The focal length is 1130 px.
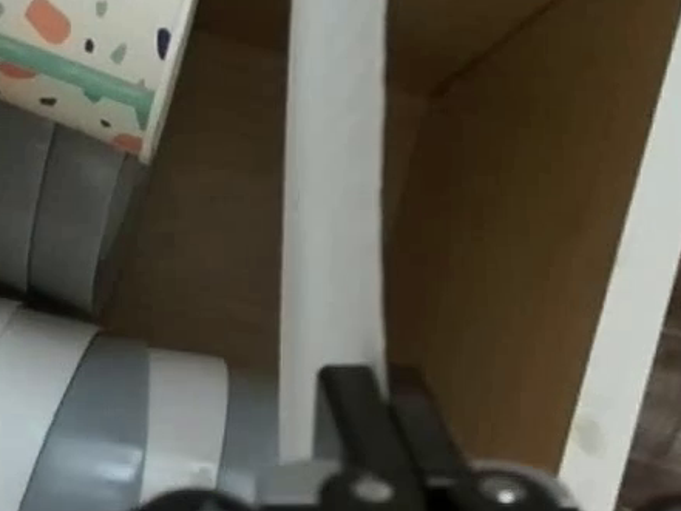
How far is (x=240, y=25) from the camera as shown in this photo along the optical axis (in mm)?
621

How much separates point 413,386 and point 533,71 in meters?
0.35

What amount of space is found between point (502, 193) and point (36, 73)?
0.662ft

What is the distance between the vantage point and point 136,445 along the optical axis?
0.47 metres

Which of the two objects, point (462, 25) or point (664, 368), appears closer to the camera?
point (664, 368)

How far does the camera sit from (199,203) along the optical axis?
638 mm

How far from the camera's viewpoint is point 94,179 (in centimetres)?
48.0

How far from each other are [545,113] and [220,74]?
0.799 feet

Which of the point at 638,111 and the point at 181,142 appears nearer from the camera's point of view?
the point at 638,111

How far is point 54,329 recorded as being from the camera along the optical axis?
50.2cm

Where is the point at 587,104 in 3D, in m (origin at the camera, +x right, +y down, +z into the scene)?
(0.084, -0.052, 0.417)

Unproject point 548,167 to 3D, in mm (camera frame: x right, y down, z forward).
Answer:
(75, -32, 437)

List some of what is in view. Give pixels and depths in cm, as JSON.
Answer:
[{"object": "speckled cup", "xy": [34, 20], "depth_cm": 37.1}, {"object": "shelf", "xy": [667, 196], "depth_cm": 35.0}]

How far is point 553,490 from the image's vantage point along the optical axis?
5.21 inches

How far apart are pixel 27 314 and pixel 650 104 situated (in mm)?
283

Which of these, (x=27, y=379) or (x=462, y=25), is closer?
(x=27, y=379)

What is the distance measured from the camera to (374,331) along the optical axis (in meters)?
0.17

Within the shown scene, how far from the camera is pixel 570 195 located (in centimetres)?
40.6
